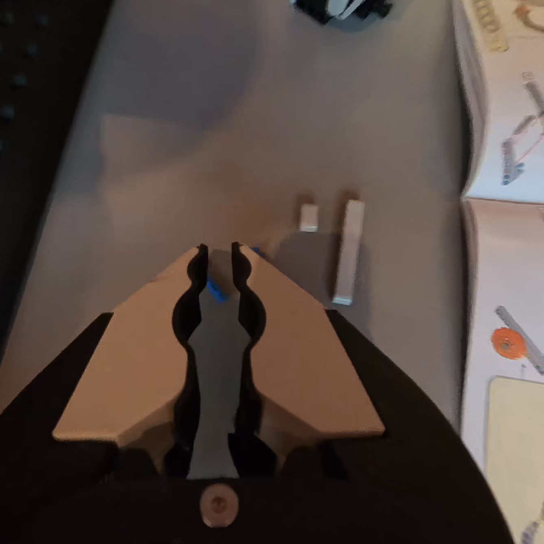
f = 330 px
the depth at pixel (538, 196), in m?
About 0.185 m
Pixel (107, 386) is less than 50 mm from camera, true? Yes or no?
No
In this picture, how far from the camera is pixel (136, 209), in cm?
About 17.8 cm
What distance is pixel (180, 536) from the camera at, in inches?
About 1.8 in
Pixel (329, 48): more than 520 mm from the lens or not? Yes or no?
No
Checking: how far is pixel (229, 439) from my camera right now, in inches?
About 6.0 in
